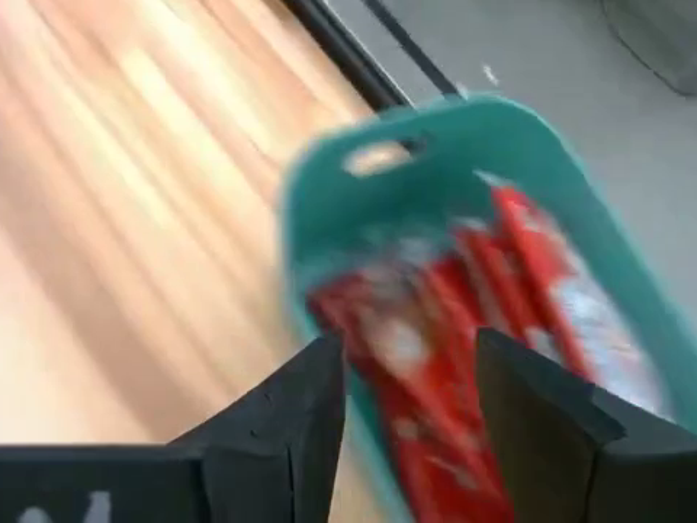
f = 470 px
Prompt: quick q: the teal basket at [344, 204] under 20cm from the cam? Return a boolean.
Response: false

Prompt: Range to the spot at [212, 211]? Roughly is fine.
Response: 32cm.

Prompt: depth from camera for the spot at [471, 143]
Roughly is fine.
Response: The spot at [471, 143] sits about 30cm away.

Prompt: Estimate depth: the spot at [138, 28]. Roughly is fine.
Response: The depth is 35cm.

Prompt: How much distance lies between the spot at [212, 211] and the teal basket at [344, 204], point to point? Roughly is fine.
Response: The distance is about 9cm.

